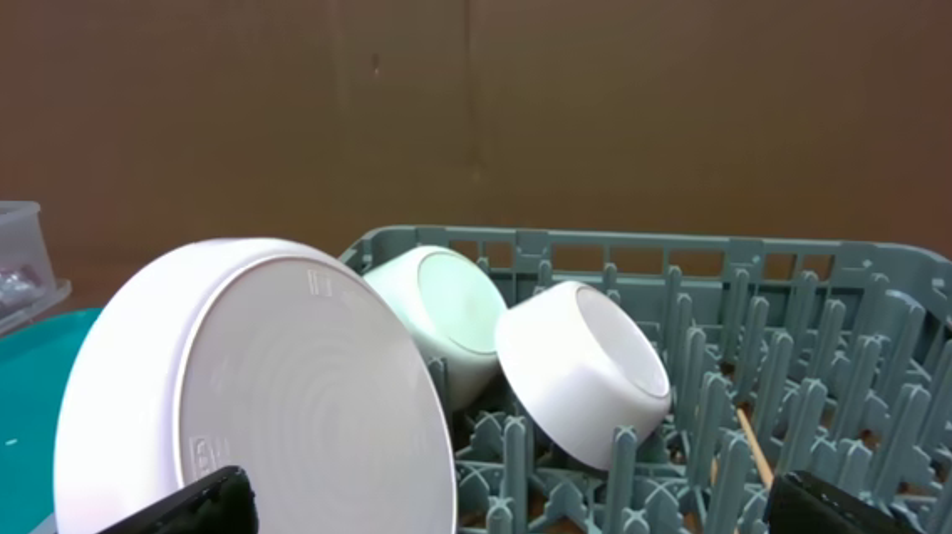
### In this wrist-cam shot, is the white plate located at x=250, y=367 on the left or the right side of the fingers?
left

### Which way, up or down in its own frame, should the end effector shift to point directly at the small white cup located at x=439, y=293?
down

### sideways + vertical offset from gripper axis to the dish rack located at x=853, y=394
243 mm right and 150 mm down

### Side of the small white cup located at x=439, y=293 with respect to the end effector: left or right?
left

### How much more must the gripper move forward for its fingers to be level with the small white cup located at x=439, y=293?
253 mm

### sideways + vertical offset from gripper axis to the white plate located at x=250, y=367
85 mm left and 22 mm down

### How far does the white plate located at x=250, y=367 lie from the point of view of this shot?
176 mm

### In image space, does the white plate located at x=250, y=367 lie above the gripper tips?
yes

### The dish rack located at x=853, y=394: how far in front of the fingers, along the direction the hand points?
252 mm

